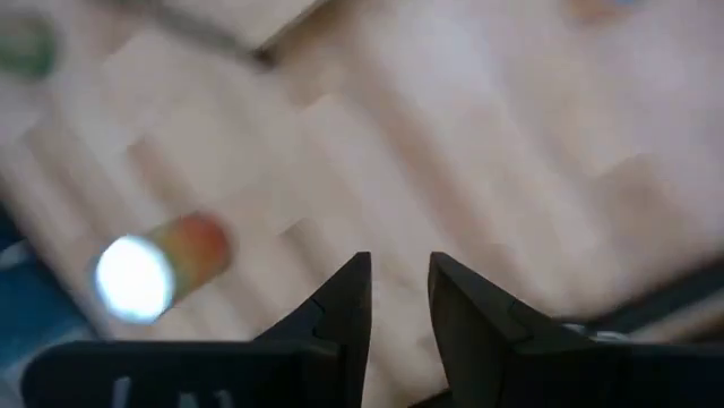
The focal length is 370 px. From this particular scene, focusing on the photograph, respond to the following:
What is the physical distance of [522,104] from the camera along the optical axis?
30.1 centimetres

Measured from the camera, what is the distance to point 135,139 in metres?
0.353

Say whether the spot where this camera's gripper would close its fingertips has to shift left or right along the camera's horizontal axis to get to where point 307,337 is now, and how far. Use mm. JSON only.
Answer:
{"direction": "left", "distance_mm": 20}

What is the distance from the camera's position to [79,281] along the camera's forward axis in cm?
39.1

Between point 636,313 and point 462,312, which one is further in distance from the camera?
point 636,313

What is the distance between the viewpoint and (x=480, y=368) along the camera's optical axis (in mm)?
70

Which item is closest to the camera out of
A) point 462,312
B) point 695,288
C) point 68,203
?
point 462,312

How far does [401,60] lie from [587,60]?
14.8cm

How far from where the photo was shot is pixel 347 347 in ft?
0.202

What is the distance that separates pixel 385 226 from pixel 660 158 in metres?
0.232

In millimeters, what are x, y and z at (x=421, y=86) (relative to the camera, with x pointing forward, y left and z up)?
(309, -47, 100)

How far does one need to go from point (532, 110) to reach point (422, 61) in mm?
99

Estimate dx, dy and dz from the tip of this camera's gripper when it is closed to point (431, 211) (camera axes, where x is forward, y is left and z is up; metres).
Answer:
(0.217, -0.048, 0.013)

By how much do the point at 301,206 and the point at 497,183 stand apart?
0.578ft

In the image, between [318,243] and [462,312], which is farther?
[318,243]

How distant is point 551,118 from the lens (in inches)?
11.79

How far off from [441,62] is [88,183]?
14.30 inches

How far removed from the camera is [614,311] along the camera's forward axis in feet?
1.045

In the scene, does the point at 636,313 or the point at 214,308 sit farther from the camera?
the point at 214,308

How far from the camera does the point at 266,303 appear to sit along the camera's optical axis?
1.198 feet

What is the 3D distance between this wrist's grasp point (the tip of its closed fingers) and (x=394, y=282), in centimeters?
24.0

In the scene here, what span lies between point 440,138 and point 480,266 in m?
0.119

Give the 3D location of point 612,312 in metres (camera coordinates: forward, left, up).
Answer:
(0.319, -0.216, -0.094)

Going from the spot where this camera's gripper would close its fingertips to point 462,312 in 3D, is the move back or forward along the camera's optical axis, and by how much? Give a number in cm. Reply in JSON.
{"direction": "back", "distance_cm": 3.2}

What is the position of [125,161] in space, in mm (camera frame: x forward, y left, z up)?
(359, 238, 43)

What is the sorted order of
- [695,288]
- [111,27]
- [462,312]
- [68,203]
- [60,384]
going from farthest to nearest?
[68,203] > [111,27] > [695,288] > [462,312] > [60,384]

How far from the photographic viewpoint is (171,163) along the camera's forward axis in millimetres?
352
